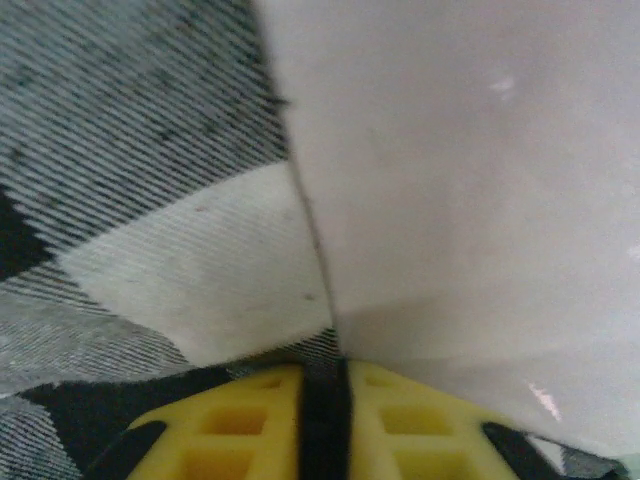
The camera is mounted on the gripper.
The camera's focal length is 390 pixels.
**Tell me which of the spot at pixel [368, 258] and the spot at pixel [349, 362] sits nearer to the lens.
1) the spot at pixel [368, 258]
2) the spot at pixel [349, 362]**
1

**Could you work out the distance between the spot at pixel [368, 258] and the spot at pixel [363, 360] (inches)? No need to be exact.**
1 inch.

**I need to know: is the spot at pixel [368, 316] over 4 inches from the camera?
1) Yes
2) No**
2

